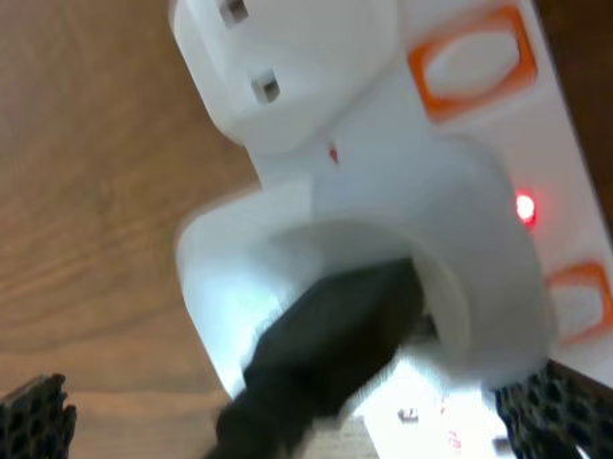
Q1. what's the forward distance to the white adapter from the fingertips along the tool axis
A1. 30 mm

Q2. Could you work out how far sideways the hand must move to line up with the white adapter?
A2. Right: 4 mm

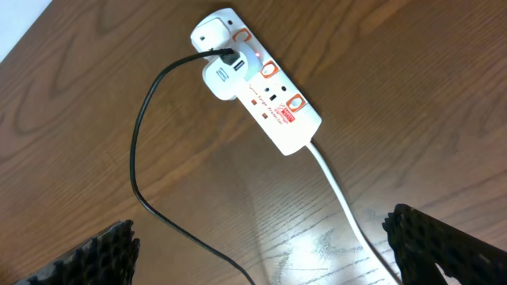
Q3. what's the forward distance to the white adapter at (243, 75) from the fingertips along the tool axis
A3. 230 mm

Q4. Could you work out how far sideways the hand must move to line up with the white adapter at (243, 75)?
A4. Left: 10 mm

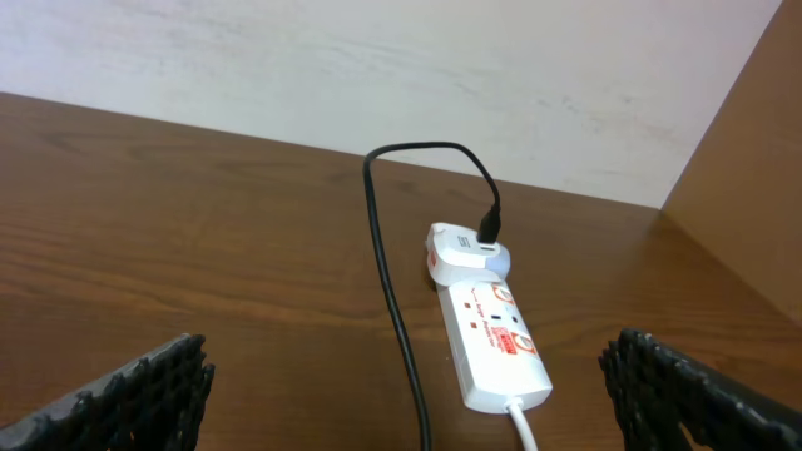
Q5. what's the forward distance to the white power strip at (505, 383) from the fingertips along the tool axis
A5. 139 mm

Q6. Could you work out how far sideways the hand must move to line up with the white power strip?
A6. Right: 75 mm

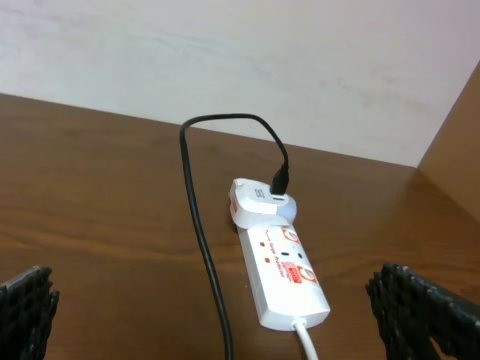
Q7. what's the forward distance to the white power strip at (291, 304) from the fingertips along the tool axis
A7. 141 mm

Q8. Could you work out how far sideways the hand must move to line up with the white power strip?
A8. Right: 75 mm

